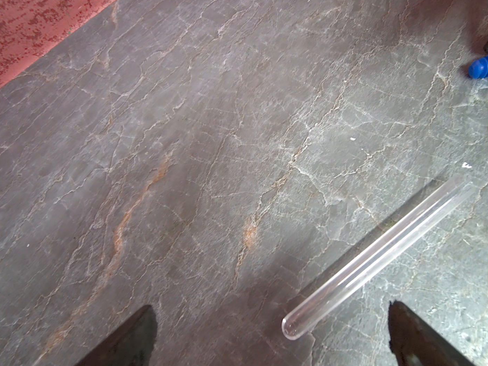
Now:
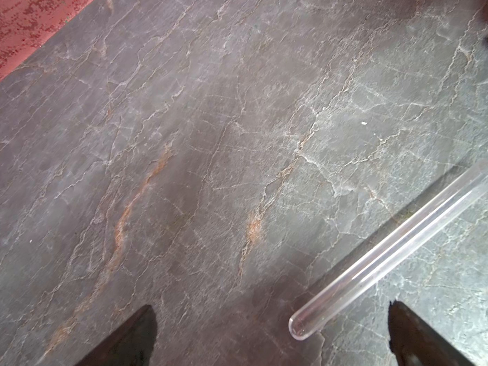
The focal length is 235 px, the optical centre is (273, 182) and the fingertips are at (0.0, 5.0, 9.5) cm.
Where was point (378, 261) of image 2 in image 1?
[364, 266]
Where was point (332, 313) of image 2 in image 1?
[322, 315]
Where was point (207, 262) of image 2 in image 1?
[205, 267]
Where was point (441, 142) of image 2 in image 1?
[421, 158]
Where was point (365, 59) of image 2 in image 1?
[354, 81]
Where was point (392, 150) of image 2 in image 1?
[377, 164]
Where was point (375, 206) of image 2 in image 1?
[362, 215]
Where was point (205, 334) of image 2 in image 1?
[201, 336]
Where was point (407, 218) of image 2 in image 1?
[390, 226]
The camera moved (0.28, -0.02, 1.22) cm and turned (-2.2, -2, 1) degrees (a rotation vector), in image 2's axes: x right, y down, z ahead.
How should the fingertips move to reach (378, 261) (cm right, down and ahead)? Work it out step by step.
In image 1: (364, 266)
Lens distortion: small
Corrected for the turn = (364, 266) rotated by (2.2, 2, -1) degrees = (374, 255)
Shift in y = 255 - 261 = -6 px, too small to triangulate
Depth by eye ≈ 14.2 cm
Right of the camera ≈ 6.3 cm
Down from the camera ≈ 4.5 cm
Offset = (right, down, depth) - fingertips = (6.3, 4.5, 14.2) - (0.0, 5.0, 9.5) = (6.3, -0.5, 4.7) cm
Would the fingertips close on that exact spot? no
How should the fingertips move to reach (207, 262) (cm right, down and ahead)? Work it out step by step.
In image 1: (205, 267)
Lens distortion: small
Corrected for the turn = (205, 267) rotated by (2.2, 2, -1) degrees = (216, 257)
Shift in x = 216 - 207 = 9 px, too small to triangulate
Depth by eye ≈ 16.9 cm
Right of the camera ≈ -4.7 cm
Down from the camera ≈ 5.4 cm
Offset = (right, down, depth) - fingertips = (-4.7, 5.4, 16.9) - (0.0, 5.0, 9.5) = (-4.7, 0.4, 7.4) cm
Would the fingertips close on that exact spot? no
